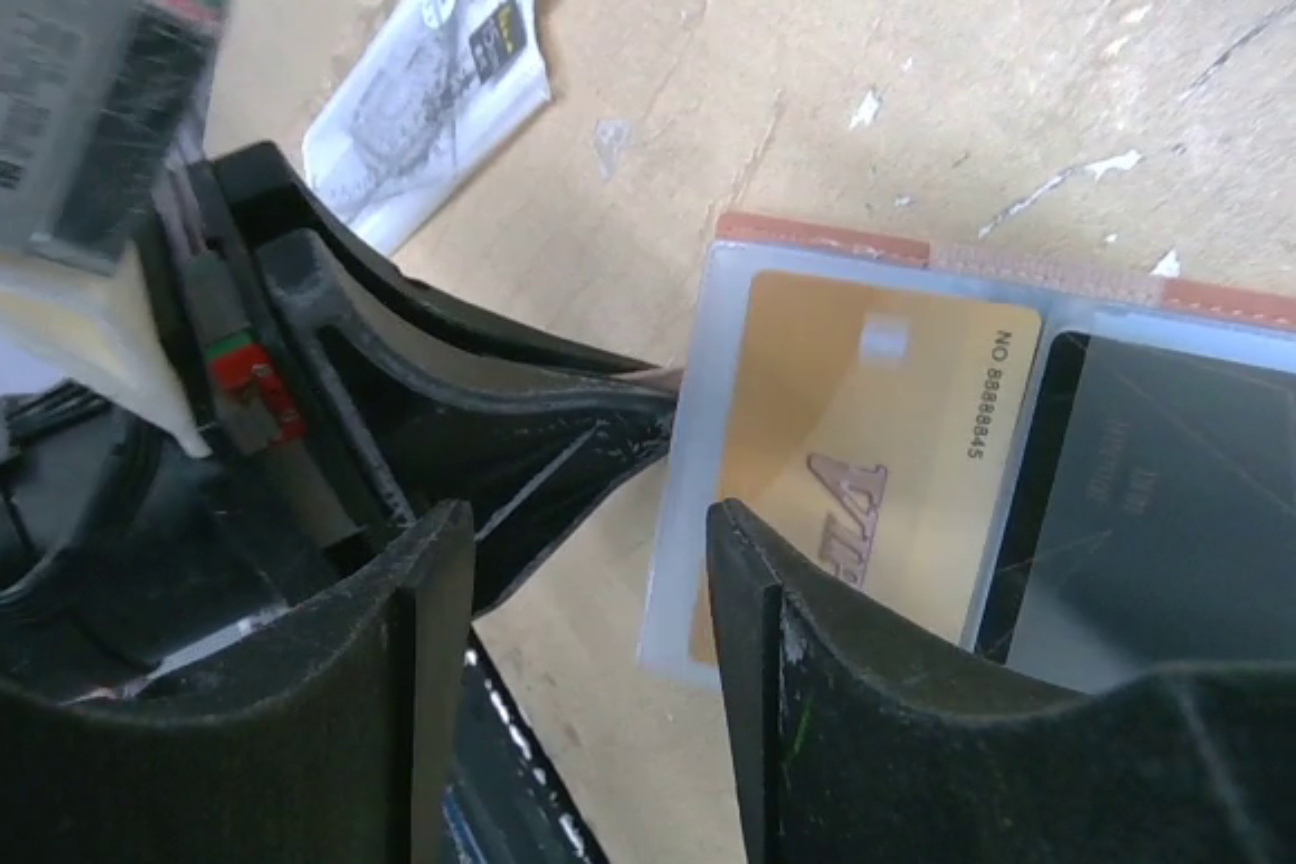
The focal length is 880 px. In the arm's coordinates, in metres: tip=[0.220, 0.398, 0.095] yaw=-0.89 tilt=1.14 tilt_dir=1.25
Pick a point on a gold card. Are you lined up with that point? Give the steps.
Gold card: pixel (877, 400)
Going straight down, the gripper lands at: (807, 491)
Offset right in the image ≈ 0.015 m
Offset up in the image ≈ 0.020 m
Image right, in the arm's axes = (cos(yaw), sin(yaw)) = (cos(-0.89), sin(-0.89)) = (0.629, -0.777)
Image up, in the arm's axes = (-sin(yaw), cos(yaw)) = (0.777, 0.629)
Move = offset right × image right + offset up × image up = 0.015 × (0.629, -0.777) + 0.020 × (0.777, 0.629) = (0.025, 0.001) m
Target = tip + move = (0.220, 0.398) + (0.025, 0.001) = (0.245, 0.399) m
Length of the move = √(0.025² + 0.001²) = 0.025 m
Lined up (within 0.02 m)? 0.025 ≥ 0.02, so no
